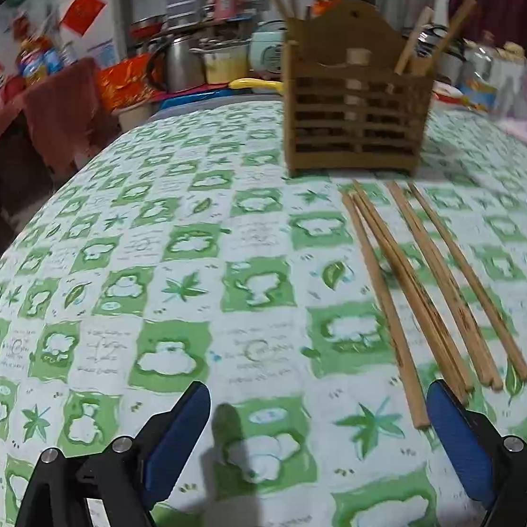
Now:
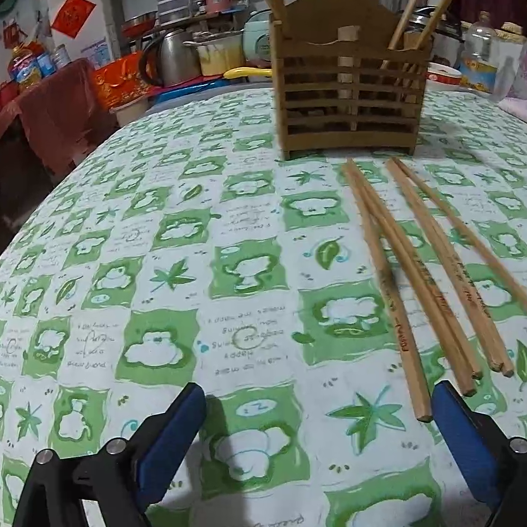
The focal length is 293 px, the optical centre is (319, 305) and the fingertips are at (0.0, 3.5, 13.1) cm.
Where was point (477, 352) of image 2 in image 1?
[470, 369]
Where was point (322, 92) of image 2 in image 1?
[330, 113]
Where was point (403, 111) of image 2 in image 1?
[406, 134]
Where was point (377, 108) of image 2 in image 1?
[381, 131]
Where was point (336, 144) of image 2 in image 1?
[341, 164]
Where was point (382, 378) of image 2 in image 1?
[383, 391]
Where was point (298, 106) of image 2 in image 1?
[307, 126]
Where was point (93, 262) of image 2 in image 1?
[102, 269]
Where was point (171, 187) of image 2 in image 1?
[180, 199]
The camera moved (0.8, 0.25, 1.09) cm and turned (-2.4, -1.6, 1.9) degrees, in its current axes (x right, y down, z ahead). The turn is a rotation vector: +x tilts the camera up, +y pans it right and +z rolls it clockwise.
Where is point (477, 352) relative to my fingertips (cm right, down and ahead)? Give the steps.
In image 1: (470, 369)
Lens distortion: too large to triangulate
Depth: about 12.9 cm
Right of the camera: about 7.8 cm
Down from the camera: about 2.3 cm
Offset = (right, down, depth) - fingertips = (7.8, 2.3, 12.9) - (0.0, 3.5, 13.1) = (7.8, -1.2, -0.2) cm
Would the fingertips close on that exact spot? no
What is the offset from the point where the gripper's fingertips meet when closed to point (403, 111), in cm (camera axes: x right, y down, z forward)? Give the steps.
In image 1: (406, 134)
Lens distortion: too large to triangulate
Depth: about 23.1 cm
Right of the camera: about 8.2 cm
Down from the camera: about -18.9 cm
Offset = (right, down, depth) - fingertips = (8.2, -18.9, 23.1) - (0.0, 3.5, 13.1) = (8.2, -22.4, 10.0) cm
Would the fingertips close on that exact spot? no
